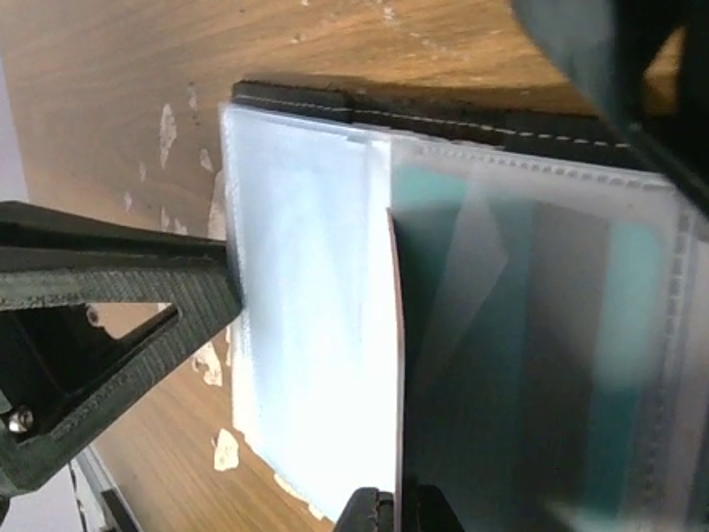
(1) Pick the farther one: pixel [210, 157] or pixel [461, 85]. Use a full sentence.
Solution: Measured from the camera, the farther of pixel [210, 157] and pixel [461, 85] is pixel [210, 157].
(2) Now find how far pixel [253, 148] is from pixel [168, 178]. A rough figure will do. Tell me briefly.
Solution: Pixel [168, 178] and pixel [253, 148] sit about 10cm from each other.
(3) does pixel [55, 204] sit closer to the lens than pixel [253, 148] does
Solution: No
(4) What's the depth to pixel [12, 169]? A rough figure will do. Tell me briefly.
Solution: Measured from the camera, pixel [12, 169] is 61cm away.
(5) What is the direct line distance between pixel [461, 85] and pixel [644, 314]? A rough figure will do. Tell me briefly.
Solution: From pixel [461, 85] to pixel [644, 314] it is 5cm.
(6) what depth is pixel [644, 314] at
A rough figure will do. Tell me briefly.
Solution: The photo places pixel [644, 314] at a depth of 7cm.
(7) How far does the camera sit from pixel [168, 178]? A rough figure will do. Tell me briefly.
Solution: The depth at pixel [168, 178] is 24cm.
